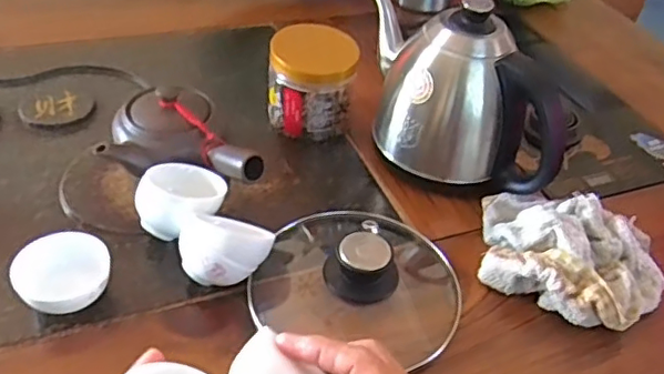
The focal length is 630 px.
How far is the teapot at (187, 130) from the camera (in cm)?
54.7
